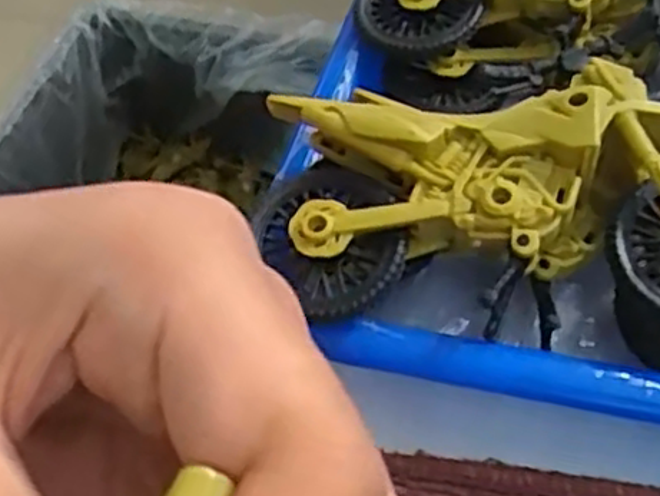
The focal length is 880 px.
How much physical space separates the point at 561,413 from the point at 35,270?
0.12 m

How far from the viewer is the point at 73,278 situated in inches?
4.36

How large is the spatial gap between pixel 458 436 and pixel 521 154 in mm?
67

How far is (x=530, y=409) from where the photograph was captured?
191mm

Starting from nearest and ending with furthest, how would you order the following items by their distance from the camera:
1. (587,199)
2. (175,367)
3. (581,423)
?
(175,367)
(581,423)
(587,199)

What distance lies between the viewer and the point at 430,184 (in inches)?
7.92

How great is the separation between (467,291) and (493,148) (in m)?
0.05

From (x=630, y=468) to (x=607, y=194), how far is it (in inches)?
2.57

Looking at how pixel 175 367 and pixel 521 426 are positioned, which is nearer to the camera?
pixel 175 367

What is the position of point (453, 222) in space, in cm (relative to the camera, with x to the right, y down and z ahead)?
(2.8, -0.6, 19.5)

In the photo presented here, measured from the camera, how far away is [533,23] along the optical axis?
252 millimetres

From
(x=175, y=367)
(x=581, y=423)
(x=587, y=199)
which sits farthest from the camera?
(x=587, y=199)

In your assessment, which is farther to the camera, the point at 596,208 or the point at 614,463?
the point at 596,208

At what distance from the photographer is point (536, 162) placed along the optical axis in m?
0.20

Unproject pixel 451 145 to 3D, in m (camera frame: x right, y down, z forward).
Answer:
(0.029, -0.024, 0.204)

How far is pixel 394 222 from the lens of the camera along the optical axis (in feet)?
0.65

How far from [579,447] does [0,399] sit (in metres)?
0.13

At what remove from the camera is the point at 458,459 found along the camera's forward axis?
8.12 inches

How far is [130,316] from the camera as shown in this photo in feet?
0.35

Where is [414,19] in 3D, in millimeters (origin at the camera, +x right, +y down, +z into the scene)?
(25, -66, 252)

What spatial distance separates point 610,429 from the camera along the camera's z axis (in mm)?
189

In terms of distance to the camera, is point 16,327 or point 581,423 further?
point 581,423
